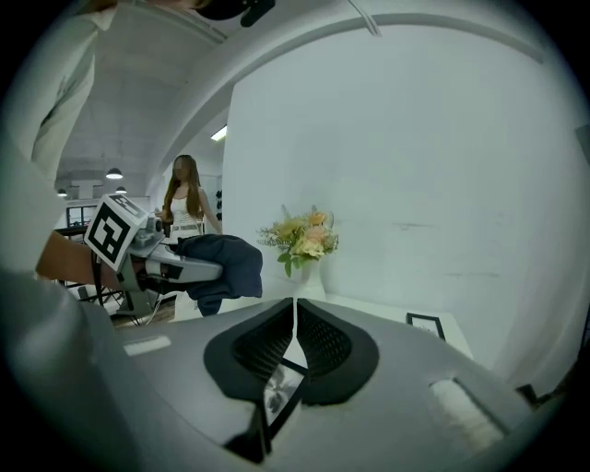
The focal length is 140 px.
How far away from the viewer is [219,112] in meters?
1.104

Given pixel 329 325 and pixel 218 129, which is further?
pixel 218 129

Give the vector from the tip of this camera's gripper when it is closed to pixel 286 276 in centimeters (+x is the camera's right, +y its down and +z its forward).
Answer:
(-3.7, 15.5, 52.1)

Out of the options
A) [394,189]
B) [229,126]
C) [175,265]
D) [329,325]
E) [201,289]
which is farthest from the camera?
[229,126]

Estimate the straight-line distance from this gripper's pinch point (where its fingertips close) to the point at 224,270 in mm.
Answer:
131

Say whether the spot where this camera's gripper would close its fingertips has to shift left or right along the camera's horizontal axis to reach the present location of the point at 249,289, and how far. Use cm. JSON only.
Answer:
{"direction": "left", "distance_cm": 6.3}

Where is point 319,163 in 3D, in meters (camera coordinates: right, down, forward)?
(0.093, -0.266, 0.510)

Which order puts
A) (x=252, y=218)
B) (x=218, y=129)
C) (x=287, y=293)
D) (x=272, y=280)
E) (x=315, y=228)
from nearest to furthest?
1. (x=315, y=228)
2. (x=287, y=293)
3. (x=272, y=280)
4. (x=252, y=218)
5. (x=218, y=129)

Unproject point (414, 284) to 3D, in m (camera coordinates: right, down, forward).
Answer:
(0.396, 0.177, 0.365)

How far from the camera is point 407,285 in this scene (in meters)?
0.377

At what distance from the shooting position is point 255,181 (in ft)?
2.254

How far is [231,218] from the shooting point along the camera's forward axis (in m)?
0.813

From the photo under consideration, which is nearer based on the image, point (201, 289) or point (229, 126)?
point (201, 289)

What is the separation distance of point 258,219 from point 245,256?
513mm

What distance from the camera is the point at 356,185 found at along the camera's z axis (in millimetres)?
451

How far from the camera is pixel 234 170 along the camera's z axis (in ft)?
2.537

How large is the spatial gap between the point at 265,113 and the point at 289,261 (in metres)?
0.795

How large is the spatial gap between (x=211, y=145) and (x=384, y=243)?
5.017 meters

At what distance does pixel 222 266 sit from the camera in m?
0.190

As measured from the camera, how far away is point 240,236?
0.780m

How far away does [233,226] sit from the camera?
0.808 meters

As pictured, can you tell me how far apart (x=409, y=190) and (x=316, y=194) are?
32.8 cm

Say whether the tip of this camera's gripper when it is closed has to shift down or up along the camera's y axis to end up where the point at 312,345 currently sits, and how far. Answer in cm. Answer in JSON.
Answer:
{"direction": "down", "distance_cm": 3.0}

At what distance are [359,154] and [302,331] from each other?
1.750ft

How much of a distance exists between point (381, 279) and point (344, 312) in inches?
17.60

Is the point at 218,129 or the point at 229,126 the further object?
the point at 218,129

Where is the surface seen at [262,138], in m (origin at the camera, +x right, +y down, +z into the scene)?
(-0.177, -0.490, 0.646)
